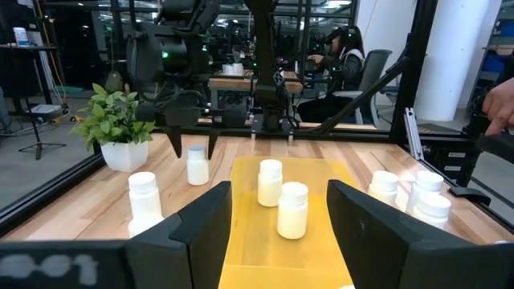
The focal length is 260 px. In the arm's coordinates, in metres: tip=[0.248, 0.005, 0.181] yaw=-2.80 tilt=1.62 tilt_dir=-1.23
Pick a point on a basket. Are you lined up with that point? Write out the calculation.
Basket: pixel (277, 242)
Spot straight below the gripper: below the picture
Offset right in the picture: about 0.023 m
Offset up in the picture: about 0.201 m
Picture right, in the arm's axes = (cos(yaw), sin(yaw)) = (cos(-2.80), sin(-2.80)) = (-0.942, -0.335)
Picture up, in the arm's axes = (-sin(yaw), cos(yaw)) = (0.335, -0.942)
Move = offset right * picture right + offset up * picture up = 0.023 * (-0.942, -0.335) + 0.201 * (0.335, -0.942) = (0.046, -0.197) m
New position = tip + move = (0.248, 0.005) + (0.046, -0.197) = (0.294, -0.192) m
Distance to move = sqrt(0.046^2 + (-0.197)^2) = 0.202 m
Lined up (within 0.02 m)? 0.202 >= 0.02, so no
